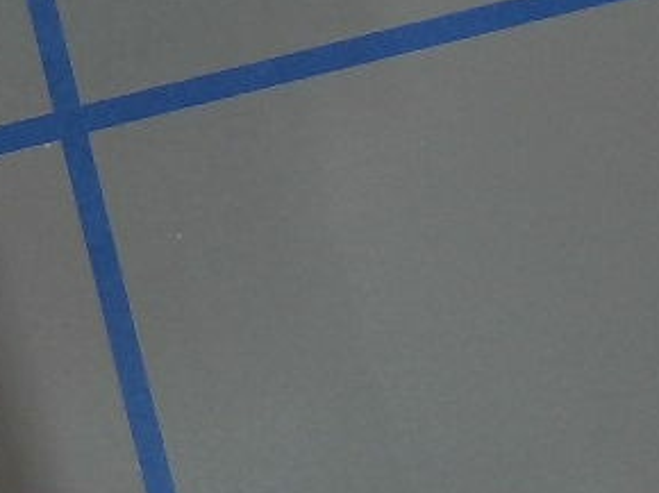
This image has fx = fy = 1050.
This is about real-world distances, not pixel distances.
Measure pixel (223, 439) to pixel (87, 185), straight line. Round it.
around 0.10 m

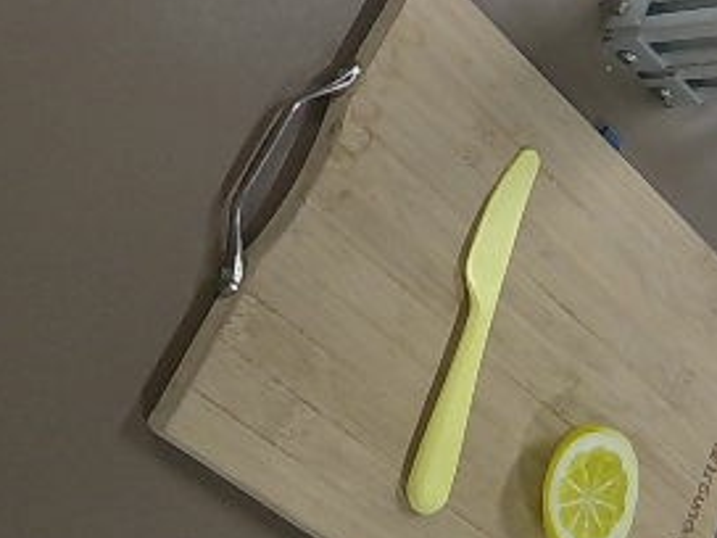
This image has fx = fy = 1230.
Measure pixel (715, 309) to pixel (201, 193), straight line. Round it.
around 0.32 m

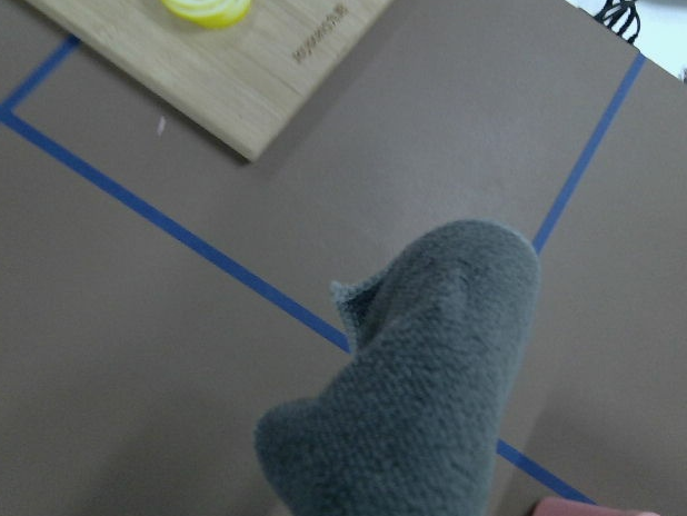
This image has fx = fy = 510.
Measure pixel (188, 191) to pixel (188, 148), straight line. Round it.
around 0.03 m

